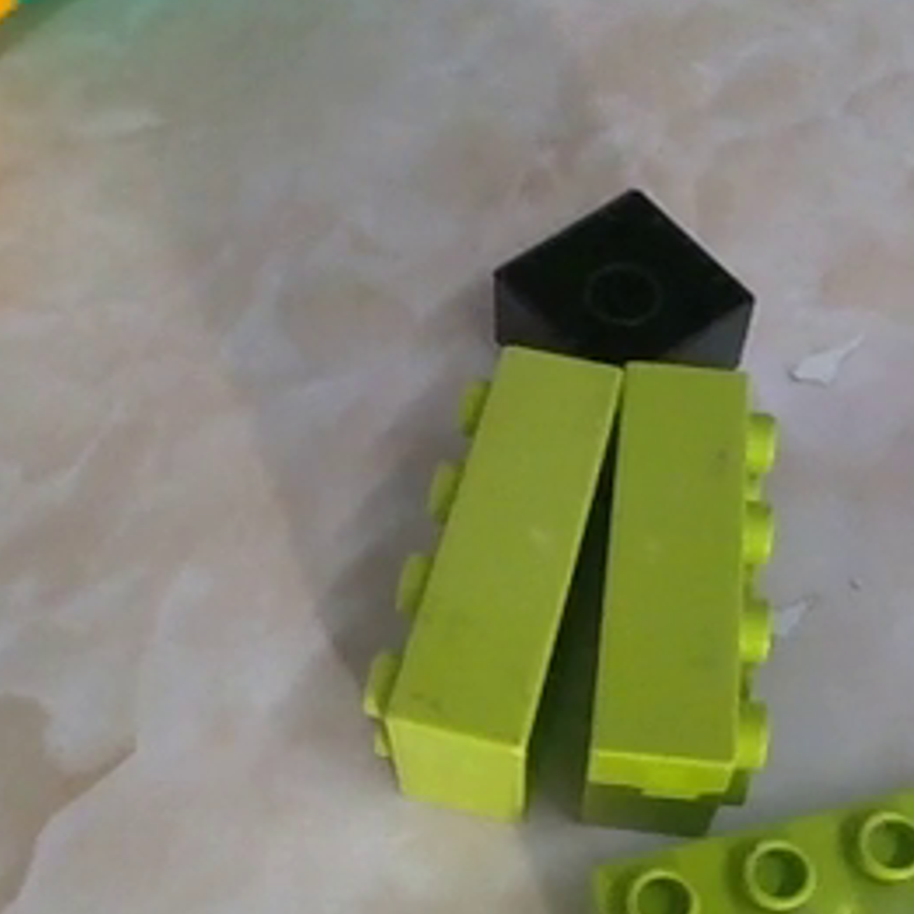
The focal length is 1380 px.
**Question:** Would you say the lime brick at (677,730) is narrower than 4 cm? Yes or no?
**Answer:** yes

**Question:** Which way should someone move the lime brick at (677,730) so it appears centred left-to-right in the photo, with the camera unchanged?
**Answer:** left

